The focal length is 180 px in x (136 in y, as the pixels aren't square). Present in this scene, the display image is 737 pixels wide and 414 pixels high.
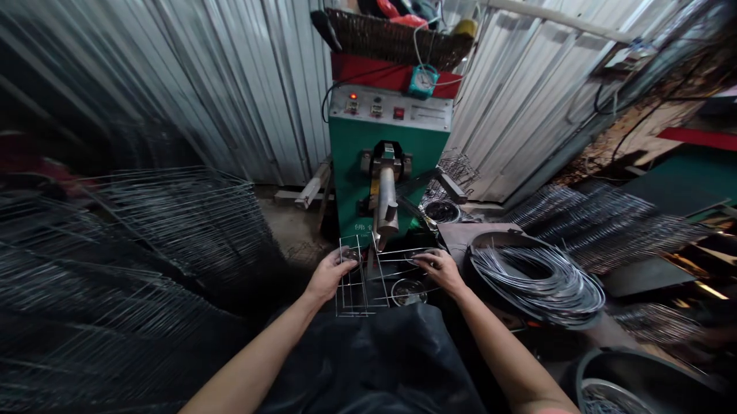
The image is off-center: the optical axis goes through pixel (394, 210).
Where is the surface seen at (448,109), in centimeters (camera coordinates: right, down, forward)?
(16.1, -40.2, 54.5)

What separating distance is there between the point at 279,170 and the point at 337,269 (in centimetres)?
129.8

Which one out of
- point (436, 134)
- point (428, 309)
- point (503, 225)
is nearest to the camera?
point (428, 309)

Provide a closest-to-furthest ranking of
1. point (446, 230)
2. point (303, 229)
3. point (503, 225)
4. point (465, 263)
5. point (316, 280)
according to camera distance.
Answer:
1. point (316, 280)
2. point (465, 263)
3. point (446, 230)
4. point (503, 225)
5. point (303, 229)

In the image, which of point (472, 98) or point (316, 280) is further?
point (472, 98)

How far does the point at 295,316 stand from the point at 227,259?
0.45m

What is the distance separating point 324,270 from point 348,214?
508mm

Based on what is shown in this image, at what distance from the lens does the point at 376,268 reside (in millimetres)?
979

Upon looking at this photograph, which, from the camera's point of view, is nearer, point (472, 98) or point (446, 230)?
point (446, 230)

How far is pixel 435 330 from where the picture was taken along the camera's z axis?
0.43 meters

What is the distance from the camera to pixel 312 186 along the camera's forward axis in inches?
19.87

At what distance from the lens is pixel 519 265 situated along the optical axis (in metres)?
0.70

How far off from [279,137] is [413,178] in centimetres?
97.6

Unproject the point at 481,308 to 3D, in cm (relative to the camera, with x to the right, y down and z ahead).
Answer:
(15.6, 23.2, 32.4)

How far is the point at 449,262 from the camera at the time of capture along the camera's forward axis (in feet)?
1.23

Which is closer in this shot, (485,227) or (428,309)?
(428,309)

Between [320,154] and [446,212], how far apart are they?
97.4 centimetres

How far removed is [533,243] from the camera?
2.463ft

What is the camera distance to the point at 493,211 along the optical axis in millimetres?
1785

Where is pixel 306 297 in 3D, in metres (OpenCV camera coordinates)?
(-0.148, 0.197, 0.311)

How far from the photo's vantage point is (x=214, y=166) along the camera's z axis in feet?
4.09

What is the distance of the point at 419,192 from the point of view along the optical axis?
0.73m

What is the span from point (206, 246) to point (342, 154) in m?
0.51
